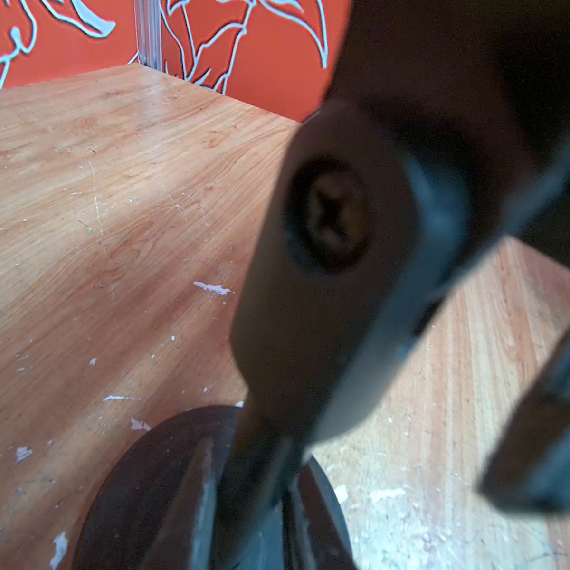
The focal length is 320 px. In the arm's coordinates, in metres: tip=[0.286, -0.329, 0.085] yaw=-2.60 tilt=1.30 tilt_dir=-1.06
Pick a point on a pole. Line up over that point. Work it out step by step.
Pole: at (187, 523)
Where the gripper would land: (227, 522)
Error right in the picture ≈ -0.014 m
Error up in the picture ≈ -0.022 m
Picture right, in the arm's axes = (cos(yaw), sin(yaw)) = (cos(-2.60), sin(-2.60)) = (-0.857, -0.516)
Picture up, in the arm's axes = (-sin(yaw), cos(yaw)) = (0.516, -0.857)
Move = error right × picture right + error up × picture up = -0.014 × (-0.857, -0.516) + (-0.022) × (0.516, -0.857) = (0.001, 0.026) m
New position = tip + move = (0.286, -0.329) + (0.001, 0.026) = (0.287, -0.303) m
Length of the move = √(0.001² + 0.026²) = 0.026 m
Already lined up (within 0.02 m)? 0.026 ≥ 0.02, so no
